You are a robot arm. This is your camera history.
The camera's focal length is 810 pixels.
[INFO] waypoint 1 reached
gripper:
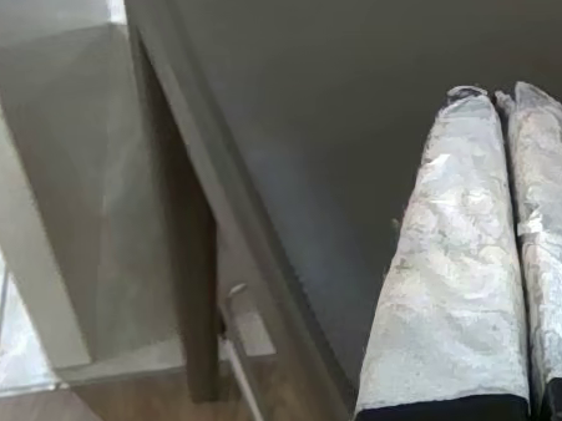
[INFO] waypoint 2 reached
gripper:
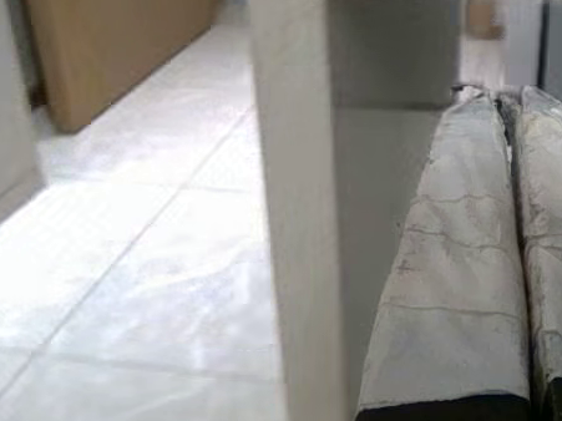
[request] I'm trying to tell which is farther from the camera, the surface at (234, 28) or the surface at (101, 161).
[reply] the surface at (234, 28)
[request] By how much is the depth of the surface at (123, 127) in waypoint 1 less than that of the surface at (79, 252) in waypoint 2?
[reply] 0.592 m
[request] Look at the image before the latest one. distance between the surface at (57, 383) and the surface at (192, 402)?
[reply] approx. 0.142 m
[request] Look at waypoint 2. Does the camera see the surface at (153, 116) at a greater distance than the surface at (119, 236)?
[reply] yes
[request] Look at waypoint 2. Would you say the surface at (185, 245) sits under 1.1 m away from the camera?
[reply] no
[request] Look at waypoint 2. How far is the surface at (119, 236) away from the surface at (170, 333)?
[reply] approx. 0.376 m
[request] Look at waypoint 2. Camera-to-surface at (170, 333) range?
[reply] approx. 1.494 m
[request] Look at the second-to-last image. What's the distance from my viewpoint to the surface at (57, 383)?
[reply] approx. 0.910 m
